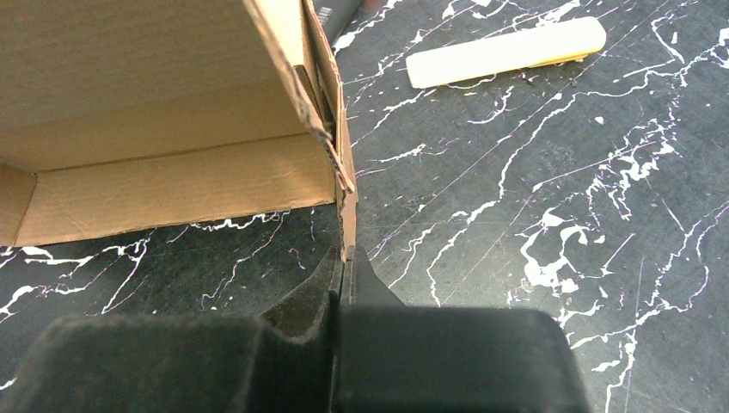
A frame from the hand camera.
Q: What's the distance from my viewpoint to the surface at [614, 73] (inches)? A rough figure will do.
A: 9 inches.
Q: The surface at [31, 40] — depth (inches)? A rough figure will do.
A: 4 inches.
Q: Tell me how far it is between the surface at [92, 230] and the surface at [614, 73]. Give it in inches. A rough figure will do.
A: 12 inches.
